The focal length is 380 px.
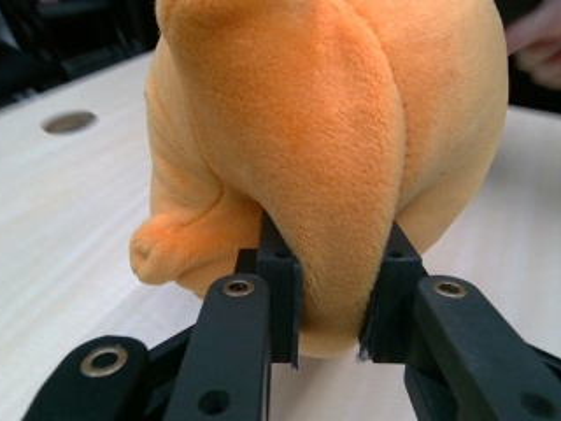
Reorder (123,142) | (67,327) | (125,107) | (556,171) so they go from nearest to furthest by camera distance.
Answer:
(67,327), (556,171), (123,142), (125,107)

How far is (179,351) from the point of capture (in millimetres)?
69

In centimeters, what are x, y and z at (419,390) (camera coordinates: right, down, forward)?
(2.6, 3.4, 7.1)

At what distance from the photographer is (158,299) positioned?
0.711 feet

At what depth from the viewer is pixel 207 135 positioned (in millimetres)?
81

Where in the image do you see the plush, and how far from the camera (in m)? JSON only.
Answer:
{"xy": [312, 149], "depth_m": 0.073}

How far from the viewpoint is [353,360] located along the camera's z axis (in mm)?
186

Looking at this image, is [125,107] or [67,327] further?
[125,107]

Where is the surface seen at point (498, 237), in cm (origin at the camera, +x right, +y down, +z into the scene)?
(14.5, 1.8, 24.8)

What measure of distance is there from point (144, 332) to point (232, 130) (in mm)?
160

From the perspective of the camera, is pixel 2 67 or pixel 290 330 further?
pixel 2 67

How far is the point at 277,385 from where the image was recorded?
0.582 feet

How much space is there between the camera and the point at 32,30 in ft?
4.66

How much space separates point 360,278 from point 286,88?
0.135ft

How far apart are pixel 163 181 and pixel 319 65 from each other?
0.173 ft

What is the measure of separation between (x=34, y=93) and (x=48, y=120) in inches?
35.56

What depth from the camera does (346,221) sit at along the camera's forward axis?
76 mm

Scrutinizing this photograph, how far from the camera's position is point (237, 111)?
74 mm
